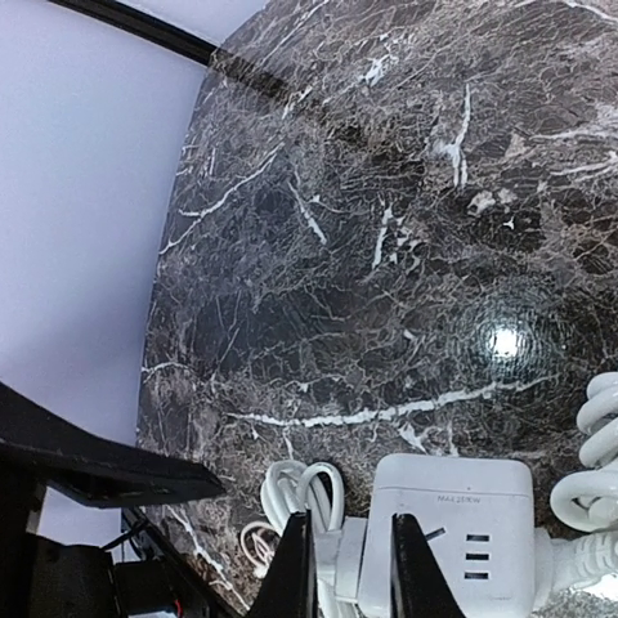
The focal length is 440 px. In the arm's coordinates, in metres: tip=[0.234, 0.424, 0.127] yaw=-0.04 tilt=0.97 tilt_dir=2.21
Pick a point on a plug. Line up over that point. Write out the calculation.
Plug: at (590, 556)
Where the gripper would land: (370, 534)
Error right in the picture ≈ 0.031 m
Error up in the picture ≈ -0.025 m
Picture right, in the arm's axes = (cos(yaw), sin(yaw)) = (cos(-0.04), sin(-0.04)) = (0.999, -0.040)
Picture up, in the arm's axes = (-sin(yaw), cos(yaw)) = (0.040, 0.999)
Move = error right × picture right + error up × picture up = 0.031 × (0.999, -0.040) + (-0.025) × (0.040, 0.999) = (0.030, -0.026) m
New position = tip + move = (0.234, 0.424) + (0.030, -0.026) = (0.264, 0.398) m
Length of the move = √(0.030² + (-0.026)²) = 0.040 m
Lined up before moving (within 0.02 m)? 0.040 ≥ 0.02, so no
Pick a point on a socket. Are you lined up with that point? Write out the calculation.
Socket: at (452, 522)
Where the gripper would land: (370, 534)
Error right in the picture ≈ -0.006 m, after correcting for the viewing angle (in raw pixels, the point is right of the landing spot)
Error up in the picture ≈ -0.006 m, after correcting for the viewing angle (in raw pixels, the point is above the landing spot)
Picture right, in the arm's axes = (cos(yaw), sin(yaw)) = (cos(-0.04), sin(-0.04)) = (0.999, -0.040)
Picture up, in the arm's axes = (-sin(yaw), cos(yaw)) = (0.040, 0.999)
Move = error right × picture right + error up × picture up = -0.006 × (0.999, -0.040) + (-0.006) × (0.040, 0.999) = (-0.006, -0.006) m
New position = tip + move = (0.234, 0.424) + (-0.006, -0.006) = (0.228, 0.418) m
Length of the move = √((-0.006)² + (-0.006)²) = 0.008 m
Lined up (within 0.02 m)? 0.008 < 0.02, so yes
